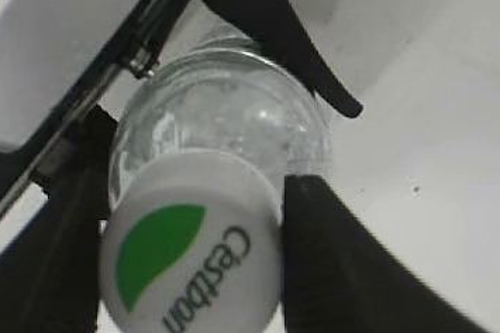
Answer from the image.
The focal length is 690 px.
Please say distance from gripper finger tip until the cap located at <190, 274>. Give it in centimetres.
1.7
